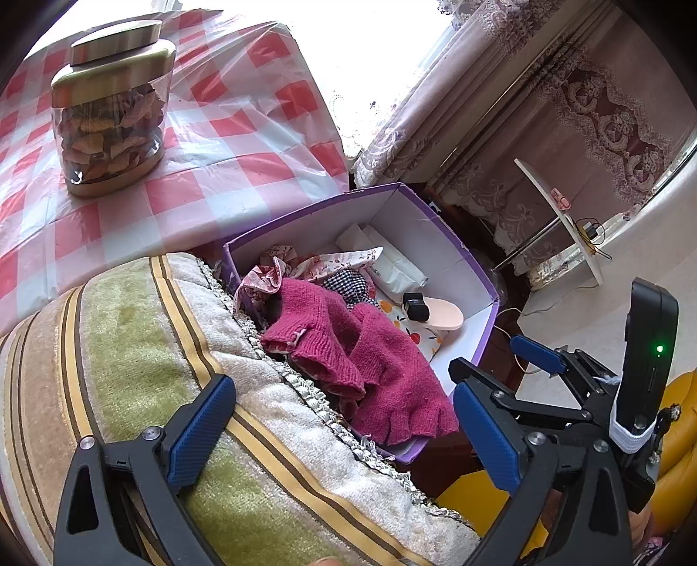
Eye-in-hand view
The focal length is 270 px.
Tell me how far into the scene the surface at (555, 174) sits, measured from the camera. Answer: 109.2 cm
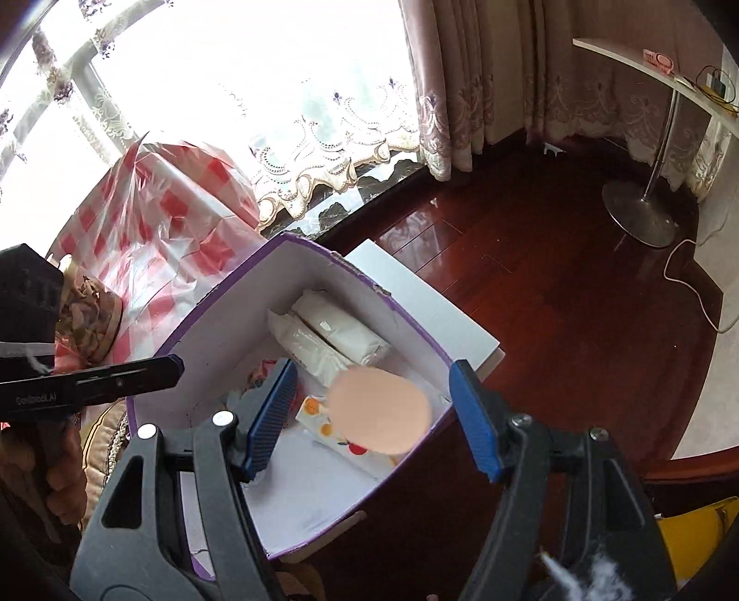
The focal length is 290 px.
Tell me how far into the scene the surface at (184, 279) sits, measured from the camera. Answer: 30.8 cm
